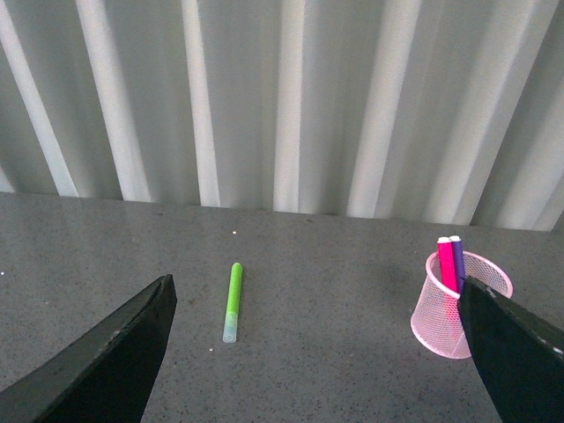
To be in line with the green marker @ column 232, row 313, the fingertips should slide 7.1 cm to the left.
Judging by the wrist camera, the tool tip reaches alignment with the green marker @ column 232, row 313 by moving down.
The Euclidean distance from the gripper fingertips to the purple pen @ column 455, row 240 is 32.8 cm.
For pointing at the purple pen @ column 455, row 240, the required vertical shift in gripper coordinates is down.
